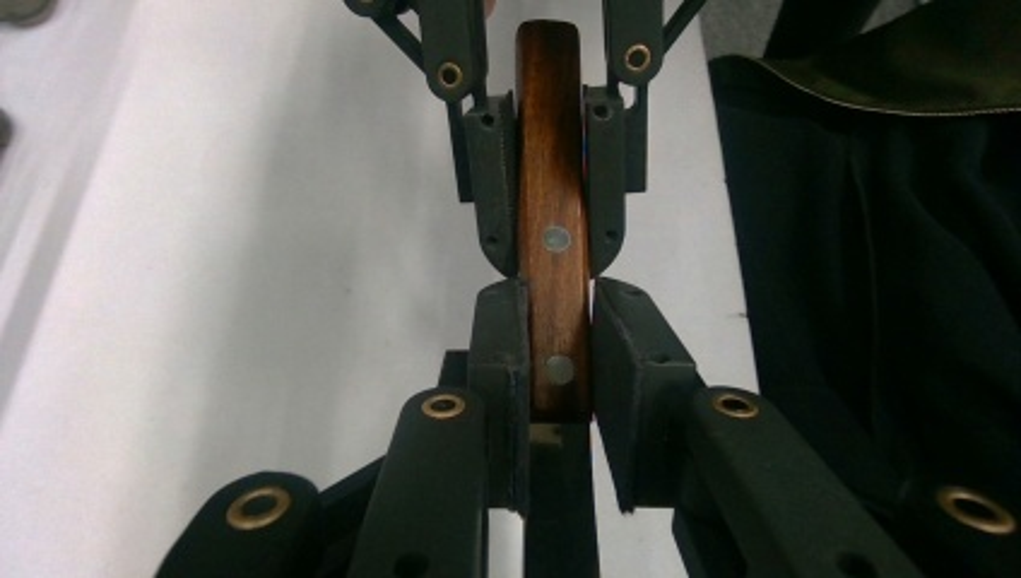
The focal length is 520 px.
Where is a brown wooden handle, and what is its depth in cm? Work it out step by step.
Pixel: (550, 217)
Edge pixels: (517, 223), (585, 220)
Size in the image = √((585 - 517)² + (223 - 220)²) = 68 px
Actual size ≈ 1.4 cm
Distance = focal length · actual size / size in the image = 520 · 1.4 / 68 = 10.7 cm
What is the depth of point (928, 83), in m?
0.268
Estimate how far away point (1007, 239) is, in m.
0.218
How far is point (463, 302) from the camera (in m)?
0.168
